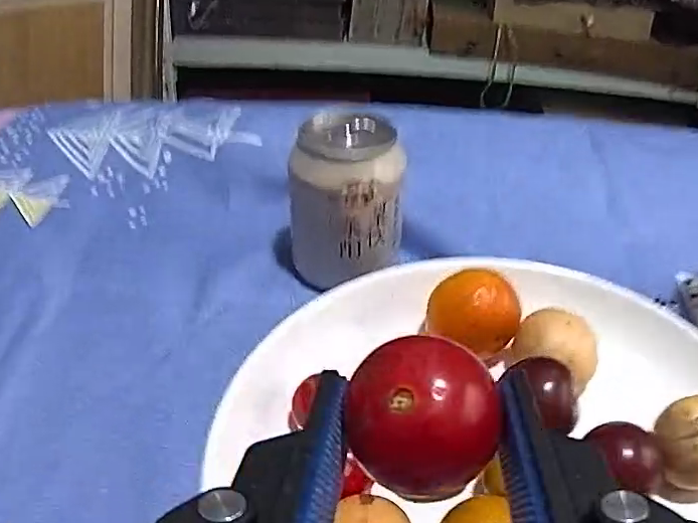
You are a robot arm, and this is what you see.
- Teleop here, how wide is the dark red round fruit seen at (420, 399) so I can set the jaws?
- Best guess: 3 cm.
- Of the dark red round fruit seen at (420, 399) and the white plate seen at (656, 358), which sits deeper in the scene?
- The white plate is the farther one.
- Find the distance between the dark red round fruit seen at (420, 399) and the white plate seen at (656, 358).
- Somewhere around 24 cm.
